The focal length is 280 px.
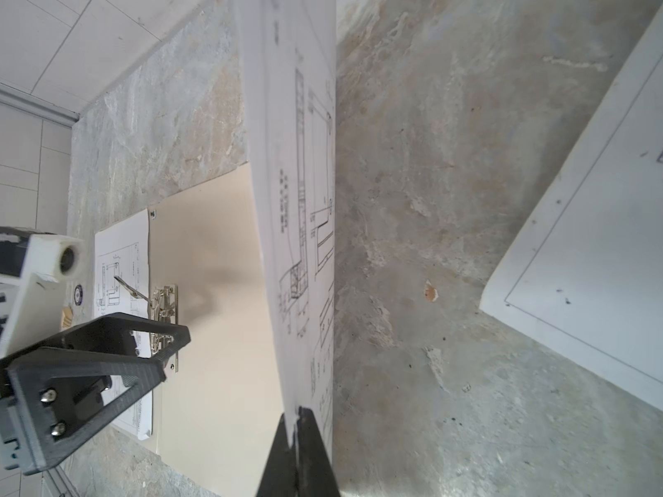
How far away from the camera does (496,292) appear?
6.67 inches

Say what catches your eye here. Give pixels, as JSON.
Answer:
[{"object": "white line-drawn sheet", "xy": [291, 128]}]

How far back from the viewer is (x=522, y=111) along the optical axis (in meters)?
0.174

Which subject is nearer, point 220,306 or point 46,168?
point 220,306

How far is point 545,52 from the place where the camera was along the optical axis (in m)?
0.172

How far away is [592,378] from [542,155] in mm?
107

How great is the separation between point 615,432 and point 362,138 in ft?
0.675

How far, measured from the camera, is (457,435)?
171 millimetres

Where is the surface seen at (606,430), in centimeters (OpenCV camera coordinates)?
(12.7, 8.0, 14.3)

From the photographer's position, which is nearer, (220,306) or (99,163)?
(220,306)

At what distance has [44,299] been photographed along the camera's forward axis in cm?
20.1

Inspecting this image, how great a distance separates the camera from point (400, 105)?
8.22 inches

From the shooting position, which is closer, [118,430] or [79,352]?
[79,352]

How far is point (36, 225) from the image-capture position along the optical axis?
0.580 meters

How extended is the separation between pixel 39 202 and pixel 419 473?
0.883m

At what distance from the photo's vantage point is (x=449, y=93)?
0.193 metres

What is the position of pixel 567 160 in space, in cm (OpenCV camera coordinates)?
(11.8, -4.1, 16.1)

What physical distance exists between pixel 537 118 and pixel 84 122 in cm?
77.8
